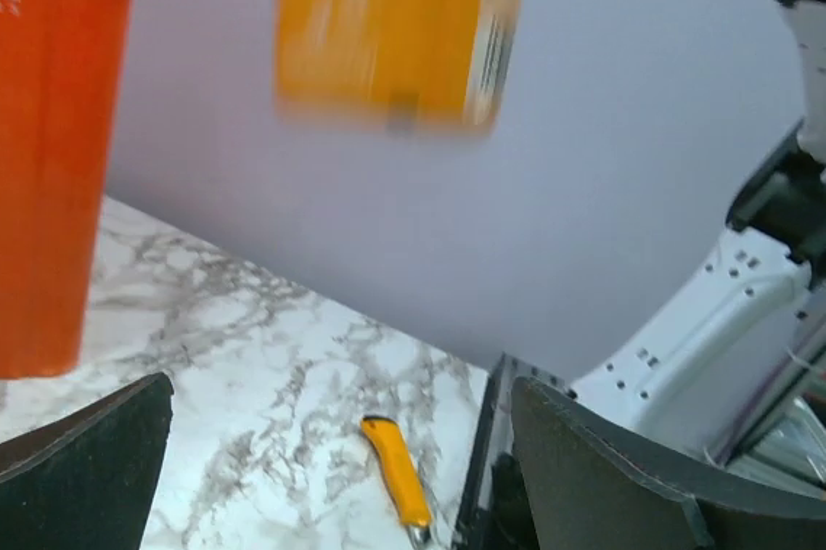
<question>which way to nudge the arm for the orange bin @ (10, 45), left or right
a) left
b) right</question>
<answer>a)</answer>
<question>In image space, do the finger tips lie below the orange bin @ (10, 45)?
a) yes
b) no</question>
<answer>a)</answer>
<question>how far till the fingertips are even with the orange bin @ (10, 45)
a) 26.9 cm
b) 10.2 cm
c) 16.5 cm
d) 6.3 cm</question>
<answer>a)</answer>
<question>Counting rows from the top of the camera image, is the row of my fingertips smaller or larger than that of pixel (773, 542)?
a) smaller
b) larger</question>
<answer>a)</answer>
